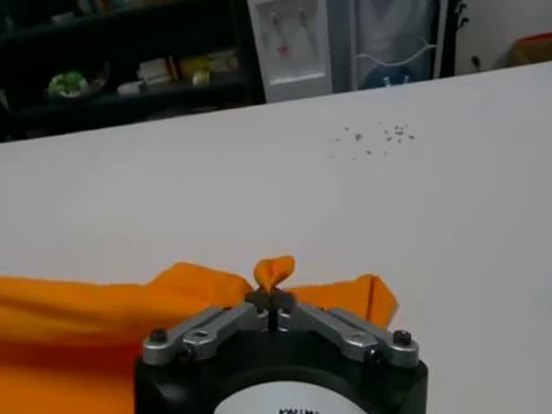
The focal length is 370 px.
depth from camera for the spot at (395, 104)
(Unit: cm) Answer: 59cm
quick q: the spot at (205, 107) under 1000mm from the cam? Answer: No
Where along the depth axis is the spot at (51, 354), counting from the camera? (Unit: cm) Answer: 31cm
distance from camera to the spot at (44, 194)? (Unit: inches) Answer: 22in
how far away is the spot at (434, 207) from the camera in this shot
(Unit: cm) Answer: 40cm
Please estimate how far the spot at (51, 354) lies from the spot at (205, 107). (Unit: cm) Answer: 182cm
